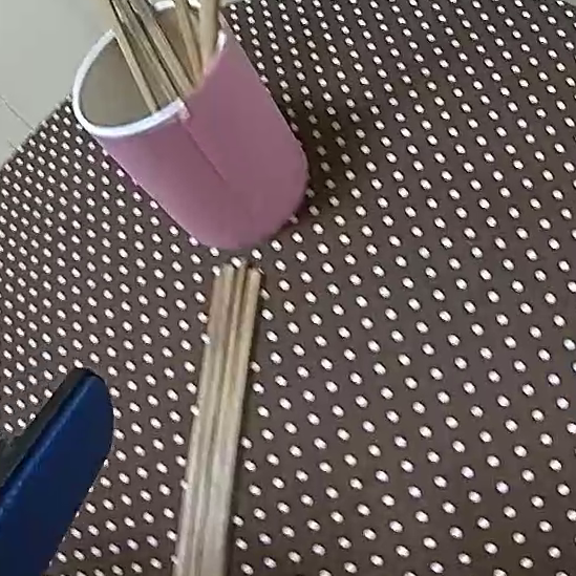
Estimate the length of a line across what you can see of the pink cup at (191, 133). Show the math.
Physical span: about 7.5 cm
Edges: (139, 184), (255, 72)
Apparent span = sqrt((255 - 139)^2 + (184 - 72)^2) = 161 px
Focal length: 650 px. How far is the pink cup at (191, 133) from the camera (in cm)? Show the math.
Depth = focal length * physical span / apparent span = 650 * 7.5 / 161 = 30.3 cm
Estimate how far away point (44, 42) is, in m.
0.861
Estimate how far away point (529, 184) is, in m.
0.316
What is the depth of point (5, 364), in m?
0.348
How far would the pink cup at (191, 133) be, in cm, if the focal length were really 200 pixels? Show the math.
Depth = focal length * physical span / apparent span = 200 * 7.5 / 161 = 9.3 cm
